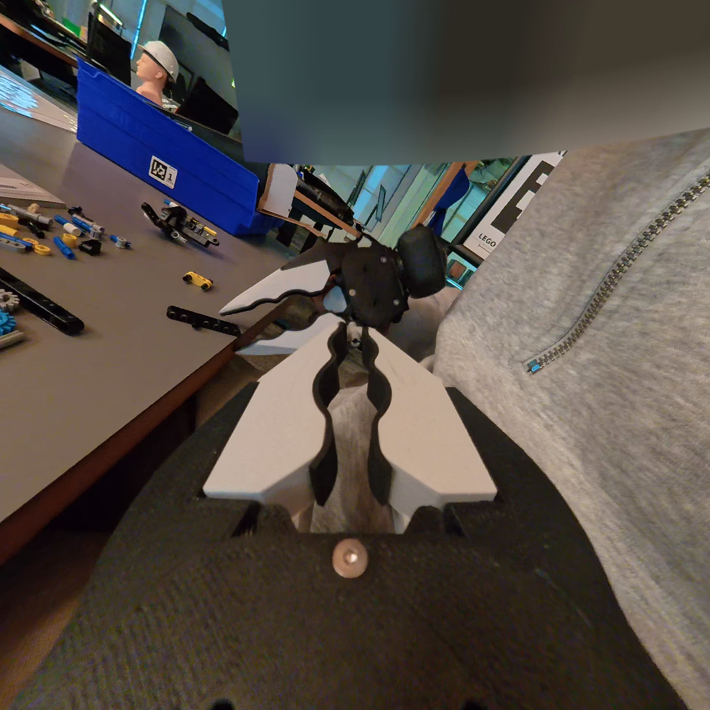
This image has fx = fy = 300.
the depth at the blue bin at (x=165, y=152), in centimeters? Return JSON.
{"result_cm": 45.4}

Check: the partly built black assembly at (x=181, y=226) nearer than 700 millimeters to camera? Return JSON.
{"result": true}

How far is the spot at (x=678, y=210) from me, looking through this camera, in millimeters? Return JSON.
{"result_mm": 131}

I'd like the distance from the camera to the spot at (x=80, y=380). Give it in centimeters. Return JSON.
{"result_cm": 14.7}

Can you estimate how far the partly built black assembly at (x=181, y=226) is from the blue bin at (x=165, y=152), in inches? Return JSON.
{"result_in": 7.7}

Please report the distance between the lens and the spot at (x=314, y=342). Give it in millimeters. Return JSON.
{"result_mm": 116}

